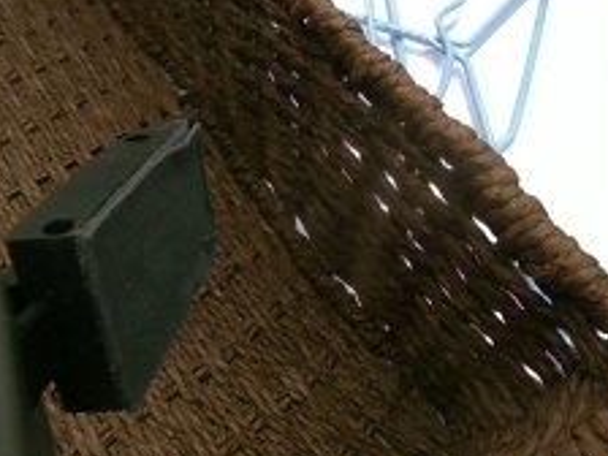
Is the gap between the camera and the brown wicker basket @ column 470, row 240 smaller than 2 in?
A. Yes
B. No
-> B
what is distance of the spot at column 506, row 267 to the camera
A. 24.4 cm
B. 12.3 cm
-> B
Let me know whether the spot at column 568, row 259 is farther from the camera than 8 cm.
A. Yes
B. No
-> A
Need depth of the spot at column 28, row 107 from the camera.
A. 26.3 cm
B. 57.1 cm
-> A
